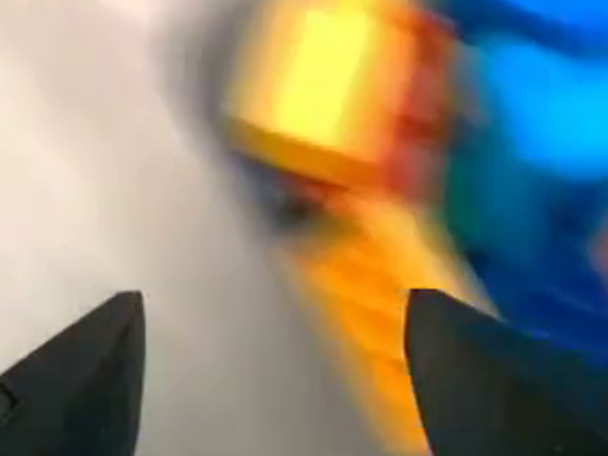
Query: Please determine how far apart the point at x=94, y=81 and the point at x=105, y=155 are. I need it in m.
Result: 0.031 metres.
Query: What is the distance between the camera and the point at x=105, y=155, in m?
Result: 0.259 metres.
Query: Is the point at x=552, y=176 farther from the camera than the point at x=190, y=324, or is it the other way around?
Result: The point at x=190, y=324.
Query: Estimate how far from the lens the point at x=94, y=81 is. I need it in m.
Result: 0.264 metres.
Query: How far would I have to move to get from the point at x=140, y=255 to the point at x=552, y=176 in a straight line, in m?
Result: 0.146 metres.
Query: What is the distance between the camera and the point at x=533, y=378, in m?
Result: 0.078 metres.
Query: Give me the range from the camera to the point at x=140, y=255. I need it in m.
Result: 0.253 metres.
